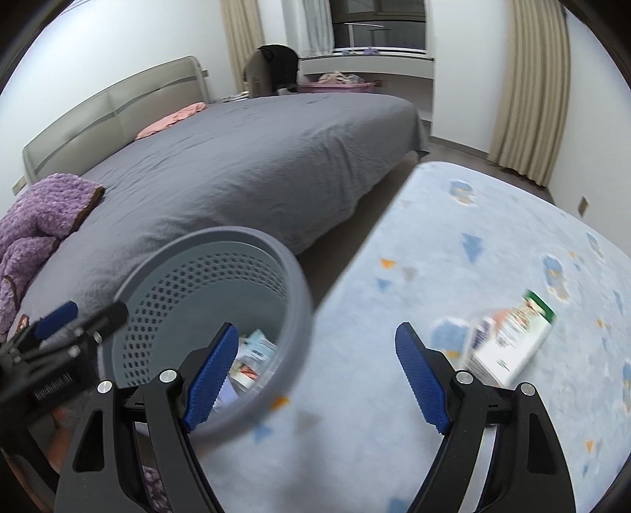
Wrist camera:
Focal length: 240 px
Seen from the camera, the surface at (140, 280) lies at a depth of 0.273 m.
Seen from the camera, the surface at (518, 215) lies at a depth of 0.298 m.
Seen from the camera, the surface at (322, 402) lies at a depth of 0.167 m.
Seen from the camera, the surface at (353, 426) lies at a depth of 0.151 m.
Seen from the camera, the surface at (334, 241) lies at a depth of 0.959 m.
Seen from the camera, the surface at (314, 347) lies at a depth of 0.199 m.
